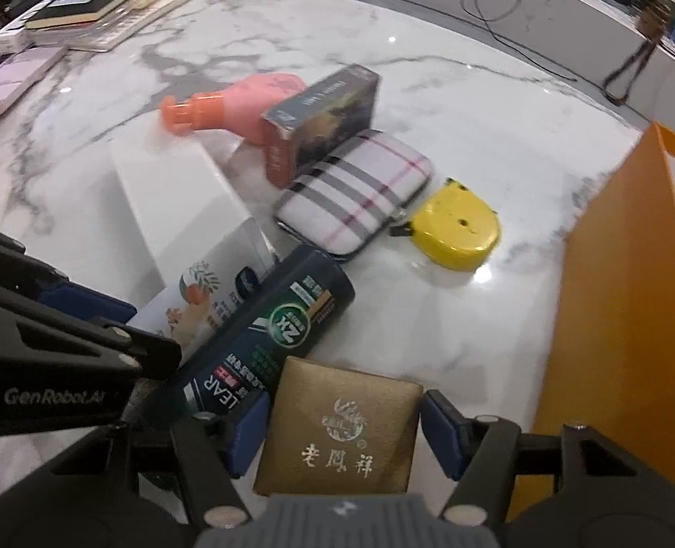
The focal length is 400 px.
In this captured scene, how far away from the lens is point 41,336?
3.07 inches

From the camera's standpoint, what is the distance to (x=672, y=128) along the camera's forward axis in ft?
3.763

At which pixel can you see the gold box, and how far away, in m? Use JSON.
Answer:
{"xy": [340, 429], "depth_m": 0.128}

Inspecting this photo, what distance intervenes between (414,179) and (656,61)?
1550mm

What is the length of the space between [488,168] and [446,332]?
150 millimetres

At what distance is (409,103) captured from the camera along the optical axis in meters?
0.332

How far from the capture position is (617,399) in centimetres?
12.9

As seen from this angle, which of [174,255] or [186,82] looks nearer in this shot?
[174,255]

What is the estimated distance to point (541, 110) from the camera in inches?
14.09

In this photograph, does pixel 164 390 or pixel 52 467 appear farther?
pixel 164 390

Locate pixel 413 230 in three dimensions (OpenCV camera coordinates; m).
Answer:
(0.045, -0.026, 0.243)

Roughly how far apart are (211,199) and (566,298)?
221mm

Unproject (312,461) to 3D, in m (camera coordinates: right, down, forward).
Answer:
(-0.008, 0.061, 0.123)

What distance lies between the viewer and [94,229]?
24.4 cm

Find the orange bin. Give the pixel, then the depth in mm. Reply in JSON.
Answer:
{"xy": [621, 317], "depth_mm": 151}

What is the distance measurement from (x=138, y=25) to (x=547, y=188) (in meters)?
0.491

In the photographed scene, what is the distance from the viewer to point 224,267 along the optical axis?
188mm

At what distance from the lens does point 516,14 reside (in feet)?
4.016

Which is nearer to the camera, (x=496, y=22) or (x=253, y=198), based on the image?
(x=253, y=198)
